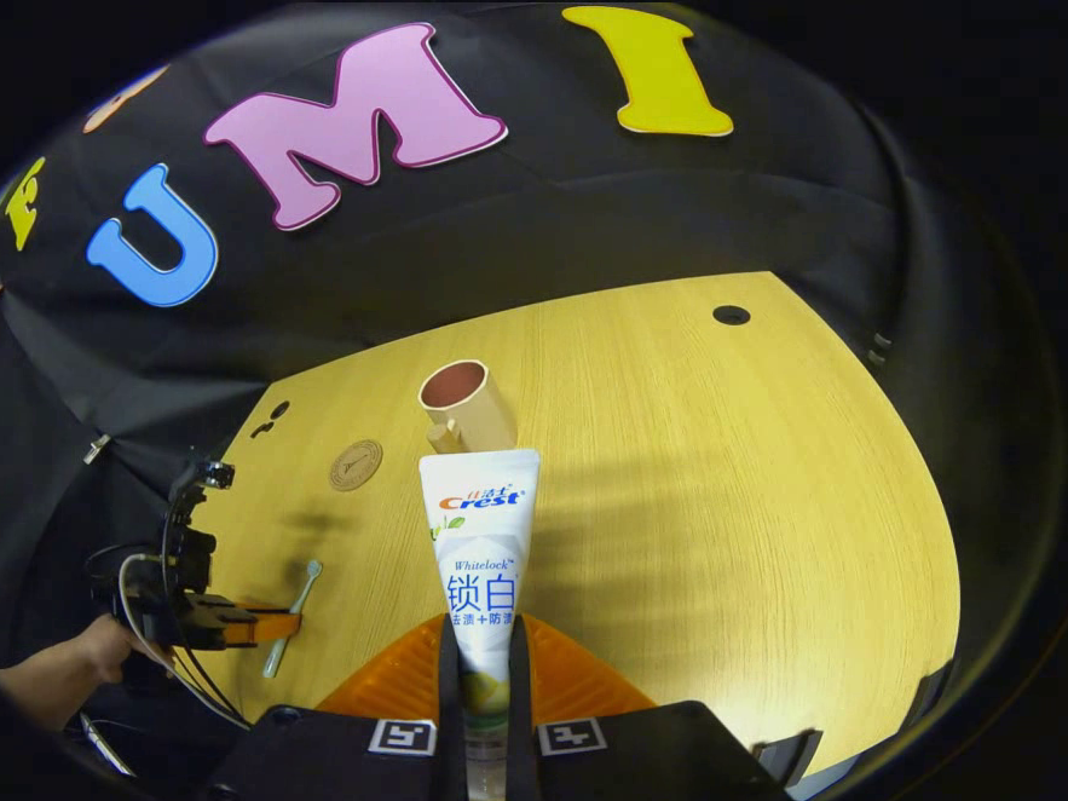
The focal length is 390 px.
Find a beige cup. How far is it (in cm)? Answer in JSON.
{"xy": [469, 413], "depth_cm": 37.5}
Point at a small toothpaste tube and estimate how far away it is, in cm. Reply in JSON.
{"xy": [480, 485], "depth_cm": 15.1}
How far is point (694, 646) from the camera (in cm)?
21.9
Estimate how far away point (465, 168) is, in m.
0.38
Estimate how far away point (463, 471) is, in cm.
15.6
